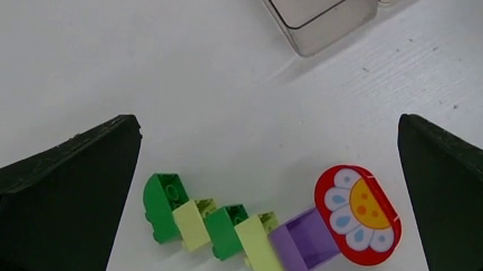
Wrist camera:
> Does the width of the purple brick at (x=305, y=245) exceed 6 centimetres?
no
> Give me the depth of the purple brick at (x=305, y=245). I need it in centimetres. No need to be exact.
around 26 centimetres
